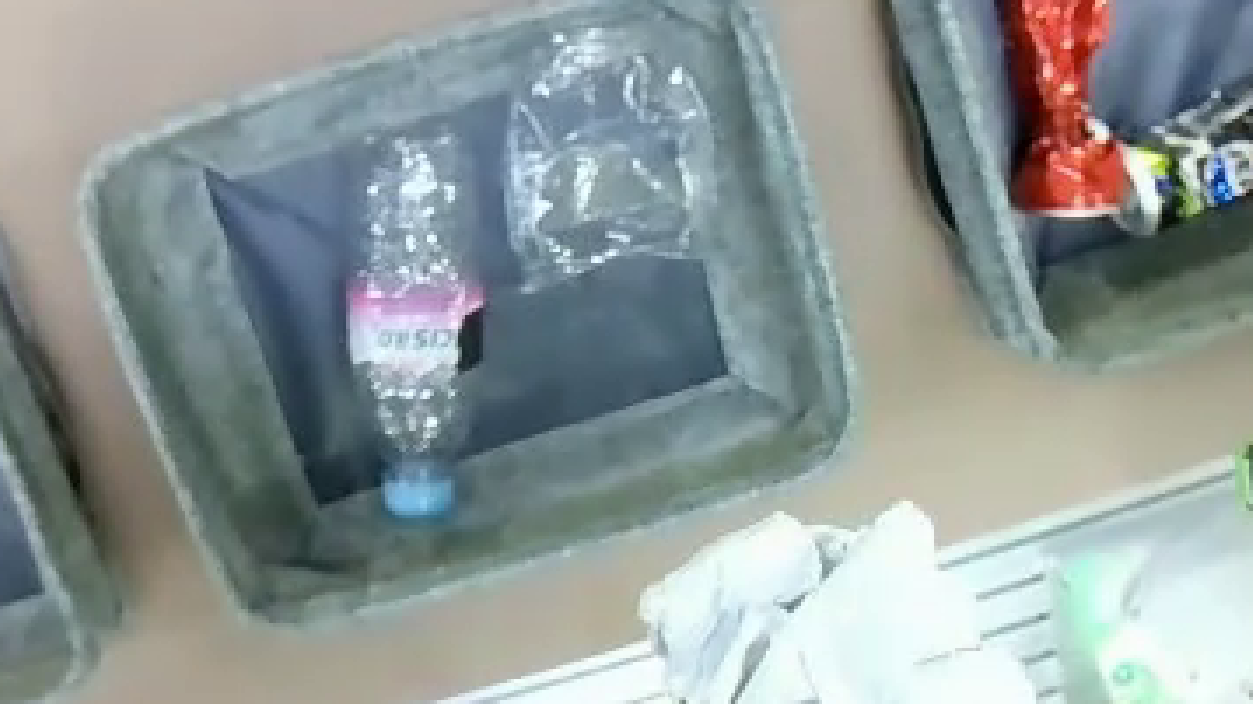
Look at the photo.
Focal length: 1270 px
- Before I pick it up, is the bottle at 411,295 wider than 2 cm? Yes or no?
- Yes.
- i need the depth for the bottle at 411,295
Round it.
- 52 cm.
- What length does the bottle at 411,295 have? Round it.
- 17 cm.
